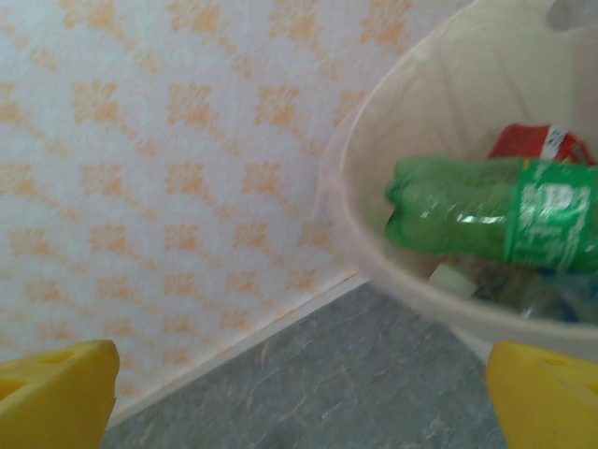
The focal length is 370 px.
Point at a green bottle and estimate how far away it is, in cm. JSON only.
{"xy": [514, 210], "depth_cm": 18.9}
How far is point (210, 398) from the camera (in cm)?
59.9
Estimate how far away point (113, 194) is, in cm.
44.3
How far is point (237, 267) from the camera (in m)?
0.552
